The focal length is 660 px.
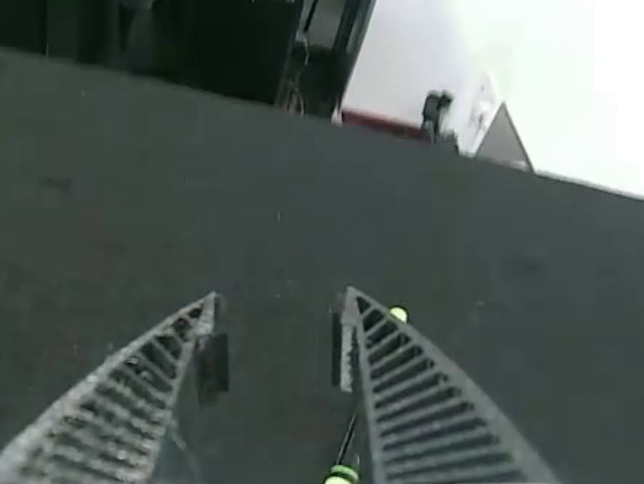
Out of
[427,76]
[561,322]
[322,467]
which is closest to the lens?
[322,467]

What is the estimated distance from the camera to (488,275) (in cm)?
34.7

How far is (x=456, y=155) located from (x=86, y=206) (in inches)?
9.00

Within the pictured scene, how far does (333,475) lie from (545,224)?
21.2cm

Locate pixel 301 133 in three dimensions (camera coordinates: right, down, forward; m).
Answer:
(-0.013, -0.067, 0.404)

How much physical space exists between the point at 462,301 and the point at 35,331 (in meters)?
0.195

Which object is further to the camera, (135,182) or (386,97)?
(386,97)

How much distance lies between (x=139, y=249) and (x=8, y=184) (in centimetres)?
7.6

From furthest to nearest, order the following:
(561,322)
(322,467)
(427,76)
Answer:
(427,76) > (561,322) > (322,467)

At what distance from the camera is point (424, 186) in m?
0.390

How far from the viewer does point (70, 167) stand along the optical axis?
335 mm

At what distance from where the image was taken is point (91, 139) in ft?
1.163

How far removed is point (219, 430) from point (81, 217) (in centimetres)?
12.8

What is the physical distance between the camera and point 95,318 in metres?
0.274

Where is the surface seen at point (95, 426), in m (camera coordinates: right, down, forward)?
(-0.031, 0.025, 0.090)

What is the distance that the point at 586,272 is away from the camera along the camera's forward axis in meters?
0.366

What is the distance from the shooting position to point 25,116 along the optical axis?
357 mm

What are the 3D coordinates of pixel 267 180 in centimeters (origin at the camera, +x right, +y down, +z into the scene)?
(-3.0, -3.4, 36.4)

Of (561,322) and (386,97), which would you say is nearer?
(561,322)

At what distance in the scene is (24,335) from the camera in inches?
10.26

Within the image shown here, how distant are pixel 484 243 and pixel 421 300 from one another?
0.063 meters

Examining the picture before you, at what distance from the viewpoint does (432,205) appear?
380 mm
